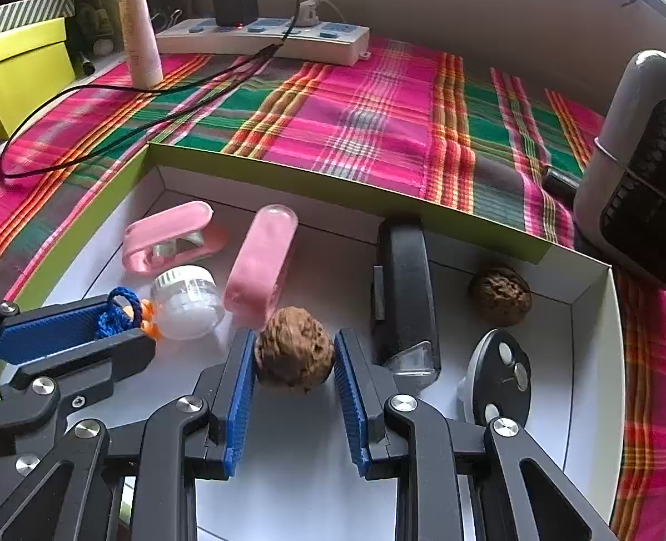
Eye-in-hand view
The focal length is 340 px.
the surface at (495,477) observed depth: 60 millimetres
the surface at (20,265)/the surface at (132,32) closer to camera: the surface at (20,265)
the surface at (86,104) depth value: 251 millimetres
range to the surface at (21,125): 221 millimetres
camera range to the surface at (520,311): 126 millimetres
